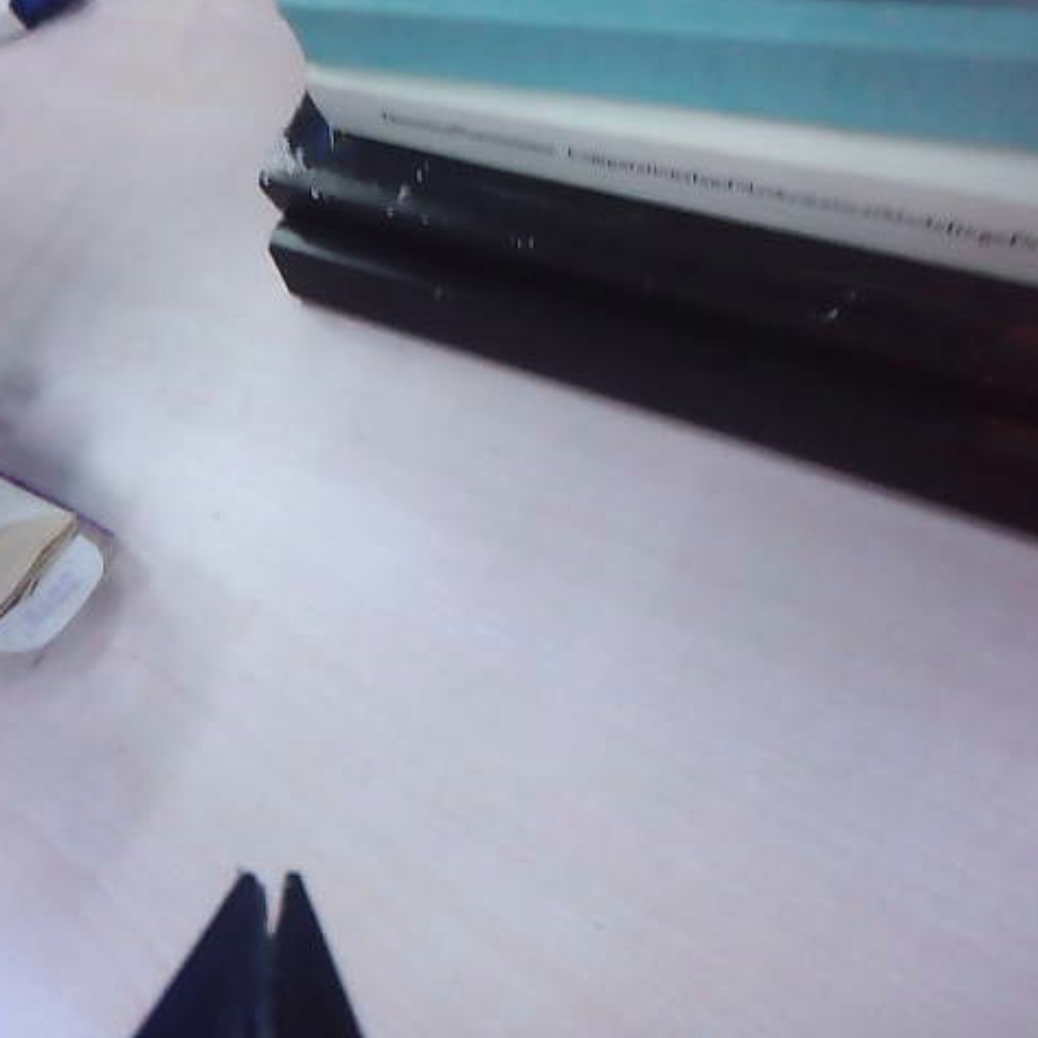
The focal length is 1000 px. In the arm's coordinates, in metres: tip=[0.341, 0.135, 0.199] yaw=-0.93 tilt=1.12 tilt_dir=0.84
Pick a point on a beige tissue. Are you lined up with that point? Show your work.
Beige tissue: at (23, 573)
Spot straight below the gripper: (603, 1019)
Gap right in the picture ≈ -0.165 m
Gap up in the picture ≈ 0.123 m
Picture right, in the arm's axes = (cos(yaw), sin(yaw)) = (cos(-0.93), sin(-0.93)) = (0.598, -0.802)
Picture up, in the arm's axes = (-sin(yaw), cos(yaw)) = (0.802, 0.598)
Move = gap right · picture right + gap up · picture up = -0.165 · (0.598, -0.802) + 0.123 · (0.802, 0.598) = (0.000, 0.206) m
New position = tip + move = (0.341, 0.135) + (0.000, 0.206) = (0.341, 0.341) m
Length of the move = √(0.000² + 0.206²) = 0.206 m
Lined up (within 0.02 m)? 0.206 ≥ 0.02, so no
